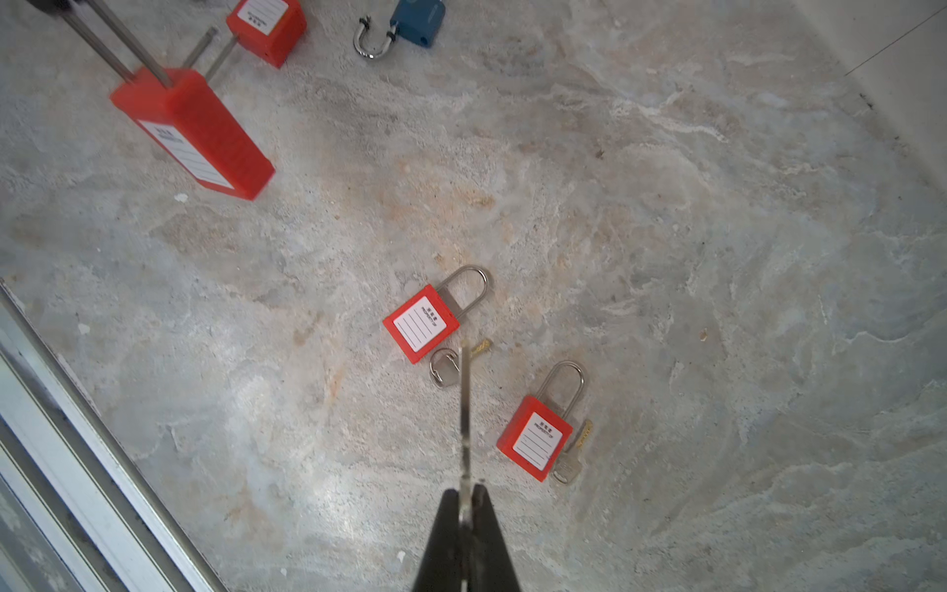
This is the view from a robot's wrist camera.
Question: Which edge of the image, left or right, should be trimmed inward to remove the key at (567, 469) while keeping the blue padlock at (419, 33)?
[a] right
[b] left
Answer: a

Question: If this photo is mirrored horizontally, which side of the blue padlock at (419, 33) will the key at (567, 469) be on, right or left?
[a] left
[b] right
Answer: a

